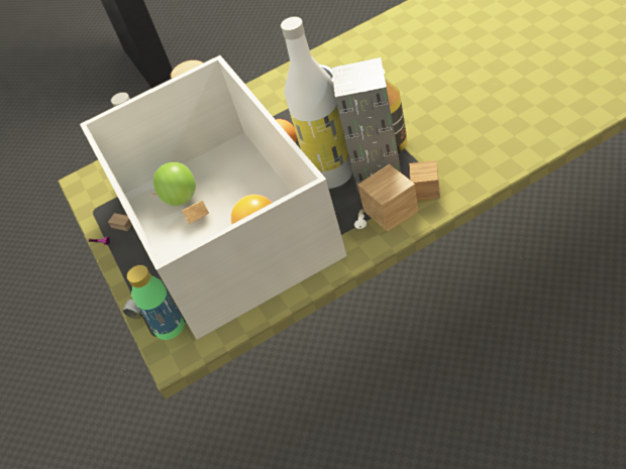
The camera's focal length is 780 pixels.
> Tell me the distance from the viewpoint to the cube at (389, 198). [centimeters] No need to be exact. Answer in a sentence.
That's 118 cm.
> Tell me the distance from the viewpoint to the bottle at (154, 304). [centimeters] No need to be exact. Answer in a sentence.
That's 111 cm.
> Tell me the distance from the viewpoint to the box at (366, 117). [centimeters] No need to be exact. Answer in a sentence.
That's 117 cm.
